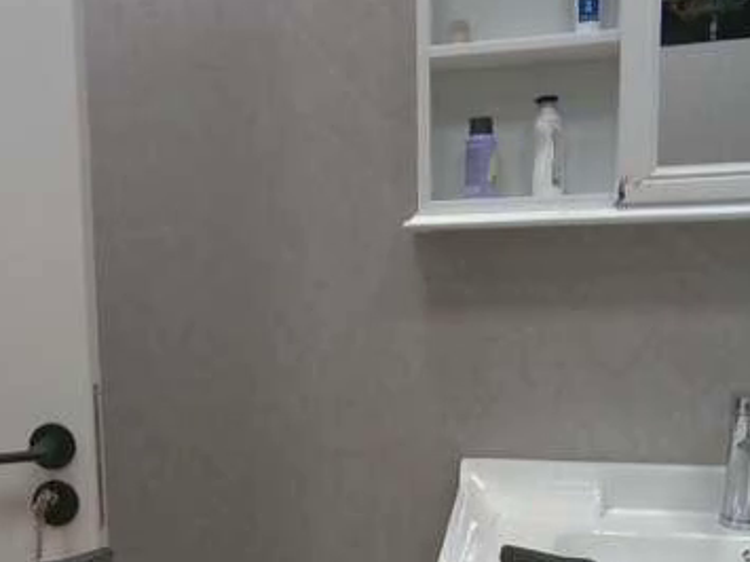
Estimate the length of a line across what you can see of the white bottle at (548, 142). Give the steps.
Physical size ≈ 12.1 cm
Endpoints: (548, 96), (548, 195)
Size in the image = 195 − 96 = 99 px
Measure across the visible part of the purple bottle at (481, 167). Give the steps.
Physical size ≈ 9.7 cm
Endpoints: (481, 117), (481, 197)
Size in the image = 197 − 117 = 80 px
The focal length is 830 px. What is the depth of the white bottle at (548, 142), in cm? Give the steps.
Distance = focal length × physical size ÷ size in the image = 830 × 12.1 ÷ 99 = 101.4 cm
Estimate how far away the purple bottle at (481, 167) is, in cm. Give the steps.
Distance = focal length × physical size ÷ size in the image = 830 × 9.7 ÷ 80 = 100.6 cm
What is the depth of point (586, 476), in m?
1.18
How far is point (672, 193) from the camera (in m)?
1.01
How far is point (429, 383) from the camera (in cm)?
121.3
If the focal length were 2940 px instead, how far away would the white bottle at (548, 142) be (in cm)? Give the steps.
Distance = focal length × physical size ÷ size in the image = 2940 × 12.1 ÷ 99 = 359.3 cm
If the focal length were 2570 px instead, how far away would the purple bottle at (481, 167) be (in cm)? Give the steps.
Distance = focal length × physical size ÷ size in the image = 2570 × 9.7 ÷ 80 = 311.6 cm
